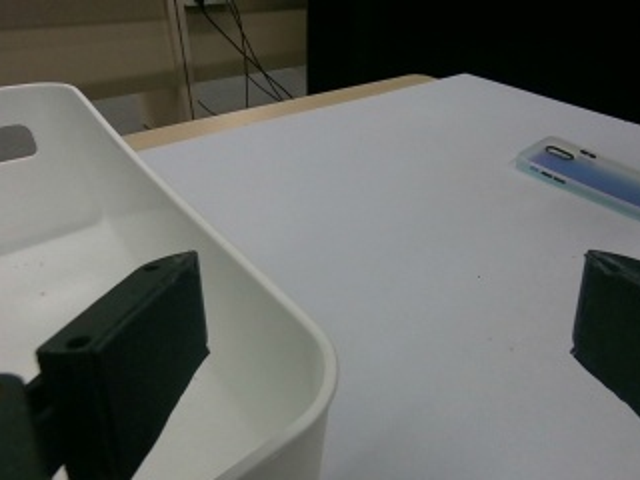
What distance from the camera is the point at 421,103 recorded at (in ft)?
1.829

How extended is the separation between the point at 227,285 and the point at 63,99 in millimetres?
192

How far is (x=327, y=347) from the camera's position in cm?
11.0

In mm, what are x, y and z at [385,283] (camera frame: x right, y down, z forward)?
(42, 27, 274)

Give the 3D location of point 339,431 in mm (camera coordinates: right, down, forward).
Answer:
(9, 85, 192)

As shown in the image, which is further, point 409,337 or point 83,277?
point 83,277

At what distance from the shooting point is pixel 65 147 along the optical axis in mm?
284

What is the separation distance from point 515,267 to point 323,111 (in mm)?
319

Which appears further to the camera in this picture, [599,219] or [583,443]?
[599,219]

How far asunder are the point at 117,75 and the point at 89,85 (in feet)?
0.301

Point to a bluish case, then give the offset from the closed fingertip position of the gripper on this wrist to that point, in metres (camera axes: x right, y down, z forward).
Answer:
(603, 181), offset (0.248, -0.063, 0.275)

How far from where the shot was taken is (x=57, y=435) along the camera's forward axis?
0.064 meters

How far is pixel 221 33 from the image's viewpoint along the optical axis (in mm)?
1587

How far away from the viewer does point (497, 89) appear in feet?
2.046

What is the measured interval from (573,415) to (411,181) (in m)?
0.236

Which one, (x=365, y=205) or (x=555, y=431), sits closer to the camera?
(x=555, y=431)

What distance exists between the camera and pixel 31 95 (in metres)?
0.266

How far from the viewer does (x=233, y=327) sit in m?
0.167
